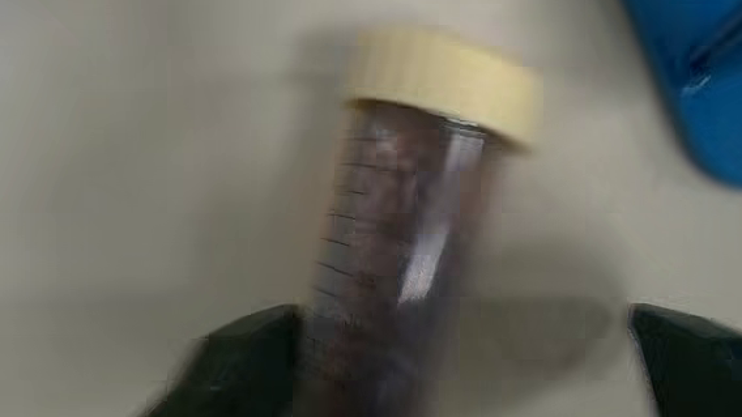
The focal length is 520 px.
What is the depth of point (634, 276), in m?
0.10
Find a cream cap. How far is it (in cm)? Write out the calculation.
Pixel: (427, 69)
Edges: (440, 113), (460, 39)
Size in pixels = √((460 - 440)² + (113 - 39)²) = 77 px
Actual size ≈ 1.1 cm
Distance from the camera = focal length × actual size / size in pixels = 520 × 1.1 / 77 = 7.4 cm
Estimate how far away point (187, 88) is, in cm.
10.7
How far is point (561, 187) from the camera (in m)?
0.10
